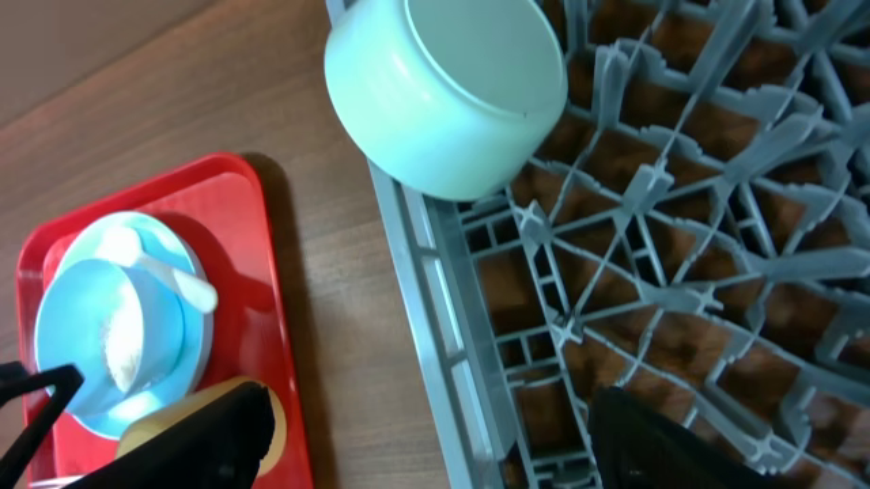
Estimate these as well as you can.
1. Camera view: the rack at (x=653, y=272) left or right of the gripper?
right
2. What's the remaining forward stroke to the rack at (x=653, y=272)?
5.6 inches
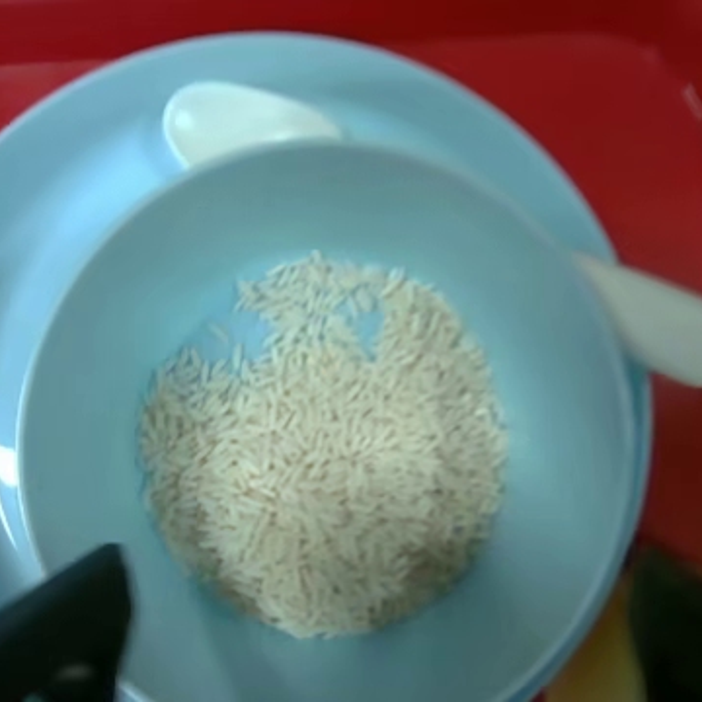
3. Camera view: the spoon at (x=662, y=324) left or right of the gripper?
right
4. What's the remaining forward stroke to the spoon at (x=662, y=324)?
2.8 inches
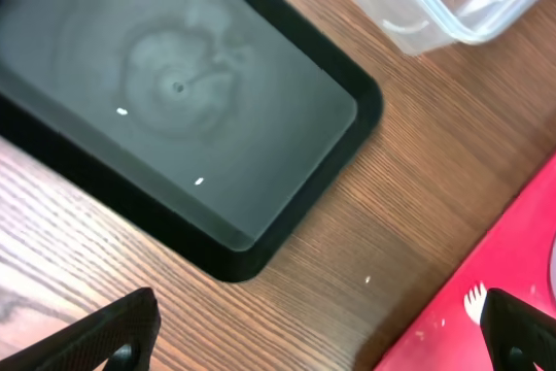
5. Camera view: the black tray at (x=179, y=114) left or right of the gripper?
left
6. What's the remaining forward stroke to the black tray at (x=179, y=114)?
7.3 inches
